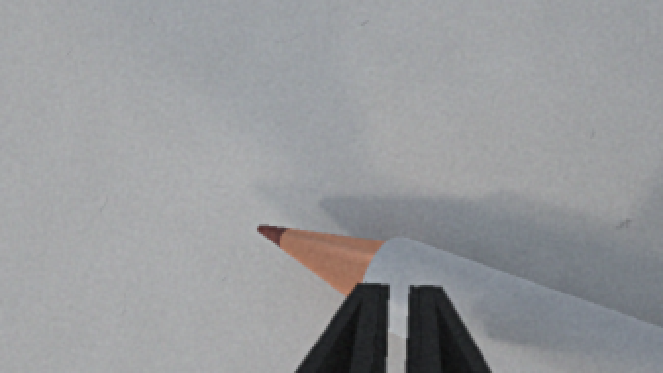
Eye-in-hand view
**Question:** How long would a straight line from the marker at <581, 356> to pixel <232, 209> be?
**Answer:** approximately 10.7 cm

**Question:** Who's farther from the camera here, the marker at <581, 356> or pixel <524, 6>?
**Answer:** pixel <524, 6>

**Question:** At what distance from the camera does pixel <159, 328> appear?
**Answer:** approximately 18.9 cm

